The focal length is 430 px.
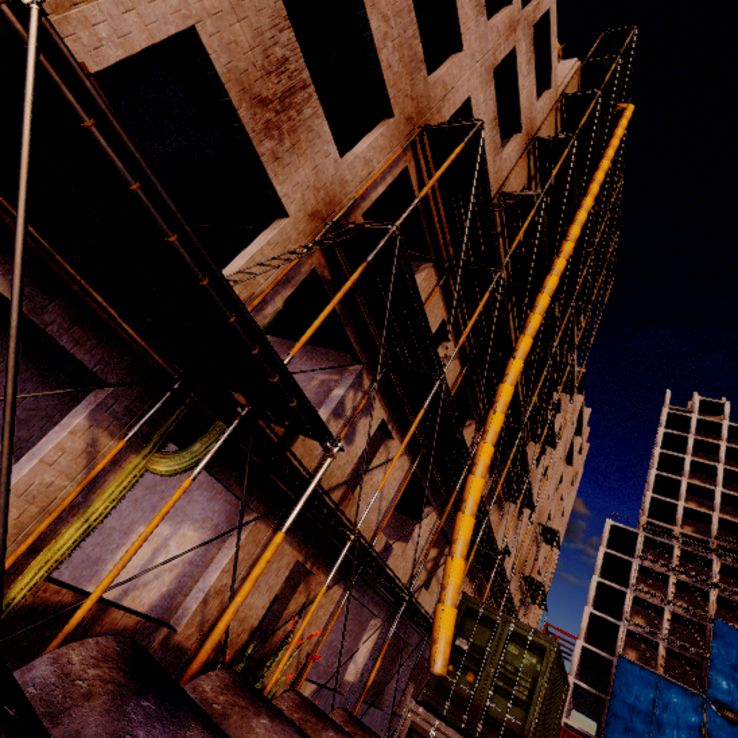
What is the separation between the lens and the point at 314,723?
4.07 metres

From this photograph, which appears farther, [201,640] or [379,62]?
[379,62]

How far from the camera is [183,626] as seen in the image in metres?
7.64

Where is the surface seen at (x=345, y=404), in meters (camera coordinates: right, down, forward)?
(-0.54, 0.81, 10.15)

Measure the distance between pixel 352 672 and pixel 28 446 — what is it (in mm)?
11419

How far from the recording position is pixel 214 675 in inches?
135

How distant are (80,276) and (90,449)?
228 centimetres

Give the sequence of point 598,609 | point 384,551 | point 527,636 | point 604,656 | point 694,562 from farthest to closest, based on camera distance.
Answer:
point 598,609, point 694,562, point 604,656, point 384,551, point 527,636

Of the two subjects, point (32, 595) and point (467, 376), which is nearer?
point (32, 595)

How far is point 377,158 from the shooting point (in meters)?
9.24

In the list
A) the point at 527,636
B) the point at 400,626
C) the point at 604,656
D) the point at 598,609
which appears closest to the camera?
the point at 527,636

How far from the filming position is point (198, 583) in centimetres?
804

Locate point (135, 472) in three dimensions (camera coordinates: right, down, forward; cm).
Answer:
(-331, 145, 626)

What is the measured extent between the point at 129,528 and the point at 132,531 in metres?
0.13

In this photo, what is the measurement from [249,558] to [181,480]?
2.97 metres

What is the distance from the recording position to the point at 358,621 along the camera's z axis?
60.7 feet

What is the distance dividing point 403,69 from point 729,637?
64.8 meters

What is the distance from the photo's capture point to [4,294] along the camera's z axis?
15.3ft

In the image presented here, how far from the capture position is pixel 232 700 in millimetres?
3219

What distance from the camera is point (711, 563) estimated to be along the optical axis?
180 feet

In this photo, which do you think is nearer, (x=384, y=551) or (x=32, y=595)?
(x=32, y=595)

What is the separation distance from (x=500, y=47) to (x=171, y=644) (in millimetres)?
17321

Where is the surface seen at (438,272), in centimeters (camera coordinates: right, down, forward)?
(207, -288, 1261)
